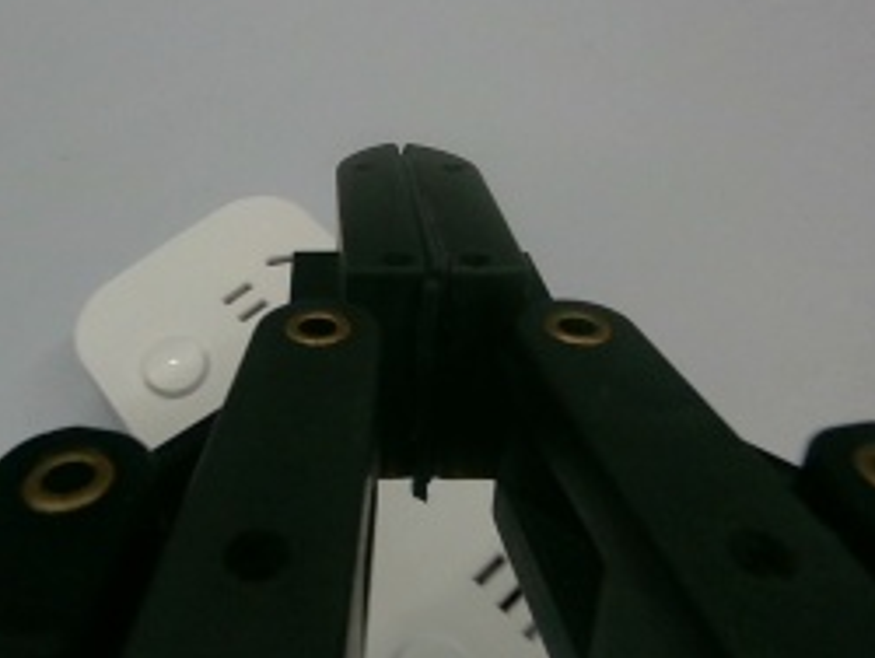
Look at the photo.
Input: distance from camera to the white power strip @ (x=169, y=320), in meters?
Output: 0.180
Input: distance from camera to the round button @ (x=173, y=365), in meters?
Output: 0.172
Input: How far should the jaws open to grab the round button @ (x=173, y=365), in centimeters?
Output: 1.4
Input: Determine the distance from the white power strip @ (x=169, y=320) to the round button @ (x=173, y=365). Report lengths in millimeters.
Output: 13
